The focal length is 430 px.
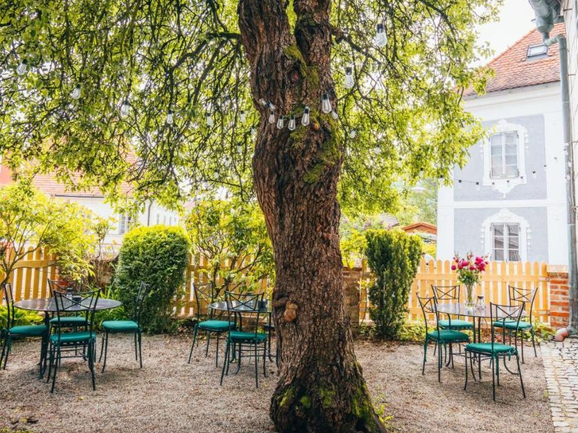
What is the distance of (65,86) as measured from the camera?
16.6 ft

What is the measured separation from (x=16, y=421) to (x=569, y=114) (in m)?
9.04

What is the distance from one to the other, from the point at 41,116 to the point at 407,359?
5.72 metres

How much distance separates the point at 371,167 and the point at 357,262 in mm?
2281

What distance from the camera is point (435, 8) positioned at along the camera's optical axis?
484cm

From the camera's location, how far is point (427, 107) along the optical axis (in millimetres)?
5777

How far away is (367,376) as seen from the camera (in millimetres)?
5226

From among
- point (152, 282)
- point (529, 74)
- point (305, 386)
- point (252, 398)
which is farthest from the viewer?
point (529, 74)

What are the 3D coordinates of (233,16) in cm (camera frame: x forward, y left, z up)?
(659, 82, 303)

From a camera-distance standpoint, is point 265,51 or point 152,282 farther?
point 152,282

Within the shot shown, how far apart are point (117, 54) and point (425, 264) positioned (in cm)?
647

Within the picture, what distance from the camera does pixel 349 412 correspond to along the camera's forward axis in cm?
342

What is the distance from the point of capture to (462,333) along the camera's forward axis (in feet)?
17.6

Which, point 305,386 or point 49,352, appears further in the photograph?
point 49,352

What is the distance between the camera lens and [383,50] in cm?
572

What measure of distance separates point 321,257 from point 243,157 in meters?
3.18

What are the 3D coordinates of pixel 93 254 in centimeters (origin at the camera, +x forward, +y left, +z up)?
(934, 402, -78)

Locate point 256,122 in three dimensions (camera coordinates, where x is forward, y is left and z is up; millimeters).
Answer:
(6348, 455, 1382)

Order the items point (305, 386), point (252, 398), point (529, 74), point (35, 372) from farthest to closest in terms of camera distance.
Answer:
point (529, 74)
point (35, 372)
point (252, 398)
point (305, 386)

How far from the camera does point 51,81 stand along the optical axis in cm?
469

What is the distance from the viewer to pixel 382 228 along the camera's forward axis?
7837 millimetres

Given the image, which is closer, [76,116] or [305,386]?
[305,386]

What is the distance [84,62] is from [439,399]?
16.8 ft
